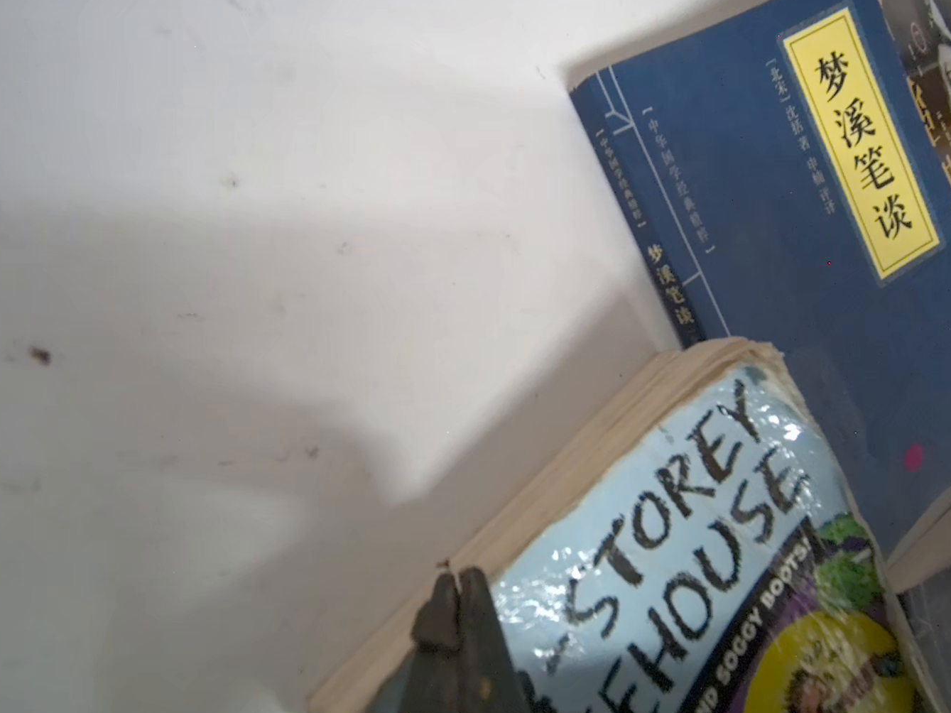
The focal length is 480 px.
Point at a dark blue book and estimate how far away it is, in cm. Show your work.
Pixel: (761, 139)
Endpoints: (716, 25), (926, 510)
Apparent span = √((926 − 716)² + (510 − 25)²) = 529 px
True span ≈ 18.8 cm
Depth = focal length × true span / apparent span = 480 × 18.8 / 529 = 17.1 cm
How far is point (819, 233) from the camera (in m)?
0.17
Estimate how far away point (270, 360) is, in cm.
10.3
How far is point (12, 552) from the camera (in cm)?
8.4
